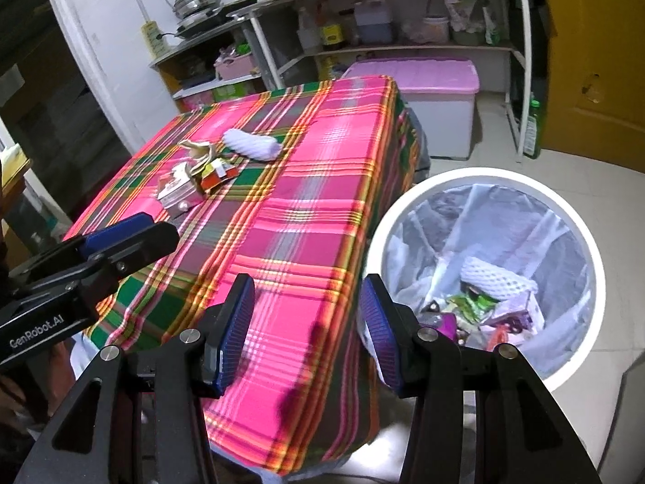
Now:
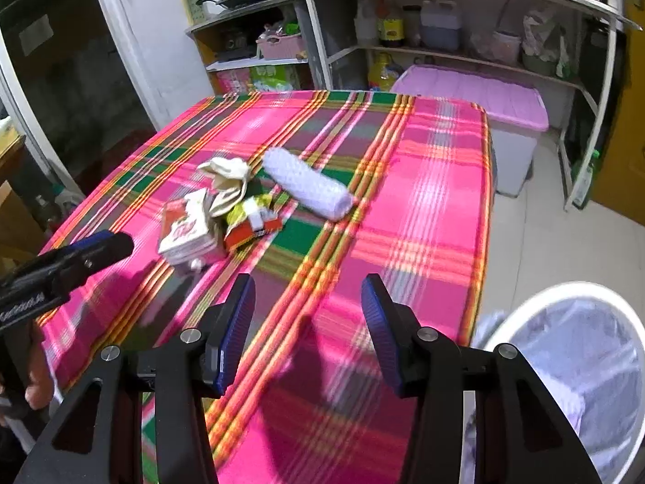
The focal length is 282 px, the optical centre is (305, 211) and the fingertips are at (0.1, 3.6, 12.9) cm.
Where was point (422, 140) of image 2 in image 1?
[336, 106]
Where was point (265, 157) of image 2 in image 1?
[224, 136]
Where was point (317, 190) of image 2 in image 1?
[257, 144]
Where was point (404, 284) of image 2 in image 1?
[316, 183]
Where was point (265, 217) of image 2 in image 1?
[227, 168]
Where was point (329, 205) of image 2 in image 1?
[265, 151]
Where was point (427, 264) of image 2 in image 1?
[332, 170]
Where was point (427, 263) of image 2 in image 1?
[332, 169]
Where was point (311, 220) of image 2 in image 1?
[257, 166]
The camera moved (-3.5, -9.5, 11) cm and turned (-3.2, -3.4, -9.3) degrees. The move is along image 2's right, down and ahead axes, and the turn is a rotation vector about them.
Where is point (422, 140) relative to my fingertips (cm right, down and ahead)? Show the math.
Same point in image 1: (336, 106)
Lens distortion: too large to triangulate
Depth ~ 29.8 cm
Right of the camera ~ 13.5 cm
Down from the camera ~ -8.2 cm
From the fingertips = (right, down, depth) - fingertips = (13.5, -8.2, 29.8) - (0.1, 3.6, 12.9) = (13.4, -11.8, 16.9) cm
Is that point where the fingertips would close? no
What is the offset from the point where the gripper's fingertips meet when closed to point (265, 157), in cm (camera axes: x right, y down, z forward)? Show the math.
Same point in image 1: (224, 136)
Lens distortion: too large to triangulate
Depth ~ 28.8 cm
Right of the camera ~ -4.2 cm
Down from the camera ~ -5.7 cm
From the fingertips = (right, down, depth) - fingertips = (-4.2, -5.7, 28.8) - (0.1, 3.6, 12.9) = (-4.3, -9.3, 15.9) cm
Is that point where the fingertips would close? no
